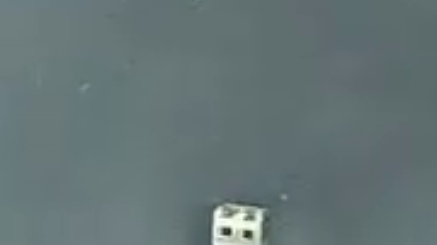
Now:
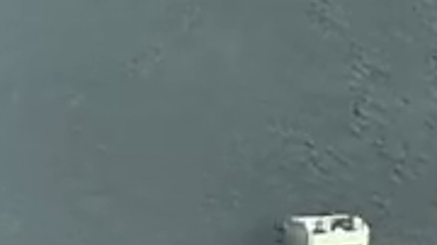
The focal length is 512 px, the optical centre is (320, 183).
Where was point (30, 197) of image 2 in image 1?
[39, 167]
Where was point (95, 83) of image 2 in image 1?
[100, 79]
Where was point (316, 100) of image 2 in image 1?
[274, 111]
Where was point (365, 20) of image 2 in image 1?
[321, 47]
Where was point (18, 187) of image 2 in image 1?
[30, 158]
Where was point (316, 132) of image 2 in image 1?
[271, 136]
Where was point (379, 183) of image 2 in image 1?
[318, 183]
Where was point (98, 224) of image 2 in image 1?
[92, 194]
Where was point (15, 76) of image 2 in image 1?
[36, 66]
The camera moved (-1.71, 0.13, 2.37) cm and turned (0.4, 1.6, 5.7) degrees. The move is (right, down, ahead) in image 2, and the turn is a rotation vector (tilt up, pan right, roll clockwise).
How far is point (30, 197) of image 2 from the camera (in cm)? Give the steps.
Same point in image 1: (39, 167)
Lens distortion: too large to triangulate
Estimated depth ≈ 11.5 cm
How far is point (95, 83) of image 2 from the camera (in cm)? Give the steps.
Same point in image 1: (100, 79)
Lens distortion: too large to triangulate
Estimated depth ≈ 11.3 cm
